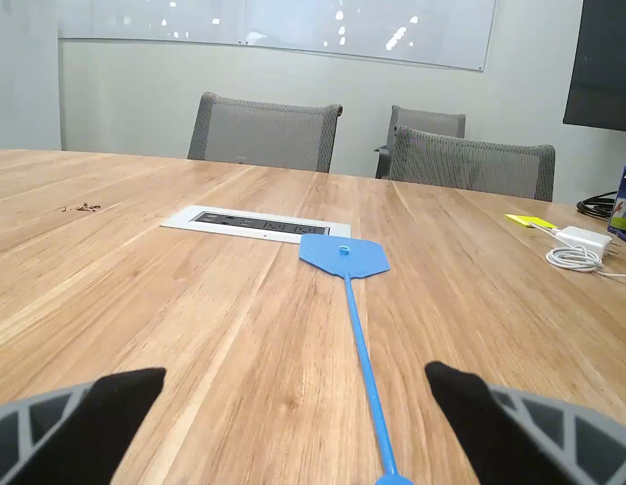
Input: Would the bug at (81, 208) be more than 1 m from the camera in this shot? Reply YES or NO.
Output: NO
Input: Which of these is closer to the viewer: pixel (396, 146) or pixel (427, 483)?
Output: pixel (427, 483)
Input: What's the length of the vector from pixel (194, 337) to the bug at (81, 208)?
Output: approximately 0.384 m
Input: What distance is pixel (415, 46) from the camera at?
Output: approximately 2.607 m
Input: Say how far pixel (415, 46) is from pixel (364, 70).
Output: approximately 0.335 m
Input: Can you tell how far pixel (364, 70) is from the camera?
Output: approximately 2.674 m
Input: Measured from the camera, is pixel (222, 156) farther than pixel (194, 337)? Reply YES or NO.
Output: YES
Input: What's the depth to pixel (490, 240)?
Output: approximately 0.670 m
